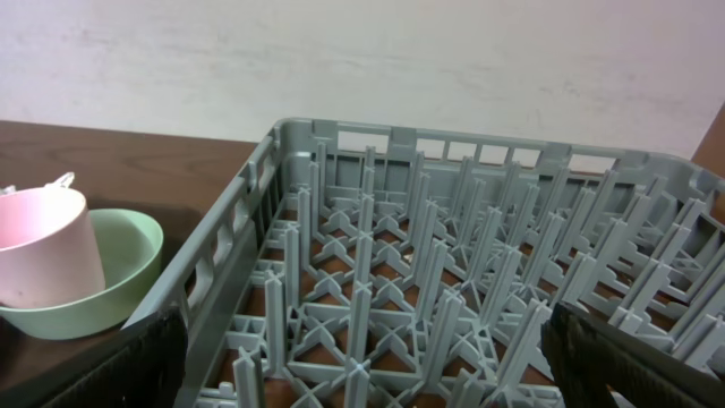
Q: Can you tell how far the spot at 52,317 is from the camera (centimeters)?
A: 24.3 centimeters
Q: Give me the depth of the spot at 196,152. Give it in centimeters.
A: 57.4 centimeters
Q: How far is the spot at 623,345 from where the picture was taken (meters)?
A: 0.069 meters
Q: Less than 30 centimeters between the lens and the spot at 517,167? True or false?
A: False
